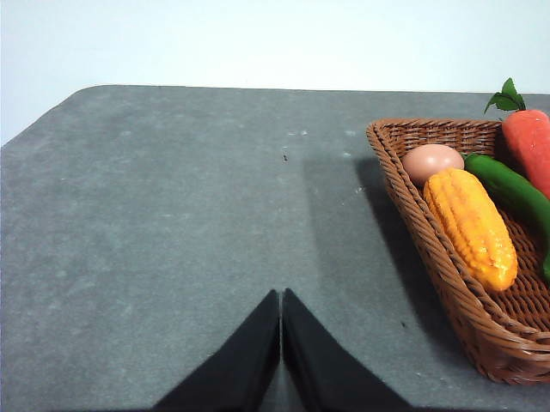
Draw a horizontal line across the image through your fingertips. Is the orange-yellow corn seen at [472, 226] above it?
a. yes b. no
a
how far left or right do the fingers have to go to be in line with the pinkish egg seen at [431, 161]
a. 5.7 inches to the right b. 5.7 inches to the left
a
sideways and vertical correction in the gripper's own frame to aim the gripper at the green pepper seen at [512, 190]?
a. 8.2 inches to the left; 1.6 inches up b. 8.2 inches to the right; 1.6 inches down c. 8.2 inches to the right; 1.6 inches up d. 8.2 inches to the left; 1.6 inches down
b
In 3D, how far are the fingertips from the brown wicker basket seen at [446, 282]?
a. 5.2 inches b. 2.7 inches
a
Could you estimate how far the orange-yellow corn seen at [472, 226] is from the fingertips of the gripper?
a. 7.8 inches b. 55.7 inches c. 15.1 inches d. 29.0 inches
a
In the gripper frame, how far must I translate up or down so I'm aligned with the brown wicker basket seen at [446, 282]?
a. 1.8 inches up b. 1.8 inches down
b
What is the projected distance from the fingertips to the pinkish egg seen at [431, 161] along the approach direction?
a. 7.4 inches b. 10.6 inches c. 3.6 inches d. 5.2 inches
b
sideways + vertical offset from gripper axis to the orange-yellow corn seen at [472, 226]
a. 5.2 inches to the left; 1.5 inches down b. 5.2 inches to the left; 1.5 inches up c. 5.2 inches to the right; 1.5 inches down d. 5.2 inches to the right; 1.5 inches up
c
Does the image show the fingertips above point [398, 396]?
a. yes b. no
a
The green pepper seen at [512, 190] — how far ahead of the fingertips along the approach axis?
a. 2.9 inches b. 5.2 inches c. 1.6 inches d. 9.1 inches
d
